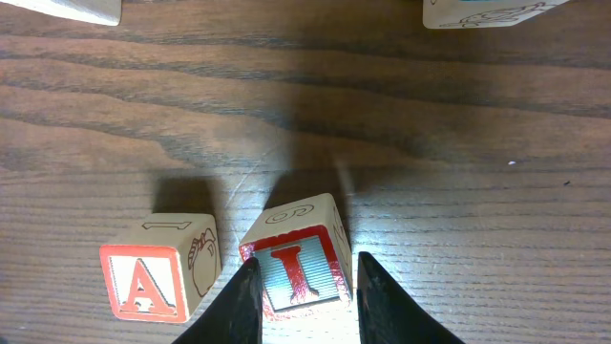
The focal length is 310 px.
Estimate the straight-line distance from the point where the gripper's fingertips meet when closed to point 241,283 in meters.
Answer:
0.025

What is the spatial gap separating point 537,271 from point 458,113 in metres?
0.067

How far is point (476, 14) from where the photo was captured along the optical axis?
0.083 m

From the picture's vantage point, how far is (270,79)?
11.3cm

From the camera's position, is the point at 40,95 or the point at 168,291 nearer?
the point at 168,291

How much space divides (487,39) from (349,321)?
0.388 ft

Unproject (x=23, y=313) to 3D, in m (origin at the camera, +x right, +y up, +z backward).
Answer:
(-0.142, -0.073, -0.156)

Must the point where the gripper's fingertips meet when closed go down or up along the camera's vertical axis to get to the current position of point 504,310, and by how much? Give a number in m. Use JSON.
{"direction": "down", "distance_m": 0.020}

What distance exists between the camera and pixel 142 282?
10.5cm

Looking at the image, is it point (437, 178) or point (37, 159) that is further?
point (37, 159)

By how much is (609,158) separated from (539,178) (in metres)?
0.021

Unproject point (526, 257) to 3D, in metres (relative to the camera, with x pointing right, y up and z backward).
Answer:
(0.083, -0.032, -0.114)

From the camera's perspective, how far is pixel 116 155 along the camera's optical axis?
0.129 meters

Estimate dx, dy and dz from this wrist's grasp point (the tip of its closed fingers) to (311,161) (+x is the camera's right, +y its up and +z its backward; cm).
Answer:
(0.4, 3.8, -2.3)

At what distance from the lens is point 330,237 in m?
0.094

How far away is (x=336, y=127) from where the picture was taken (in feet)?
0.373

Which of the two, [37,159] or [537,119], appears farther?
[37,159]

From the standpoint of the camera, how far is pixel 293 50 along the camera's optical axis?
4.33 inches

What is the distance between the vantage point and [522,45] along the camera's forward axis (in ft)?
0.327

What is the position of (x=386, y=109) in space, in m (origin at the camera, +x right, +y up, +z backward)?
(0.030, 0.022, -0.110)

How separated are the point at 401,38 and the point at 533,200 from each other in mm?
74

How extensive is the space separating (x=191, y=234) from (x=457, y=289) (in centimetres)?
10.4

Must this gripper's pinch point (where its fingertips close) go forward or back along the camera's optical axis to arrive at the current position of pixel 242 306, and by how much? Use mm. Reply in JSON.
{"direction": "back", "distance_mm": 26}

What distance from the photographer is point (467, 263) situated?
11.8cm

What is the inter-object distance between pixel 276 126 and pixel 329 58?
3.1cm
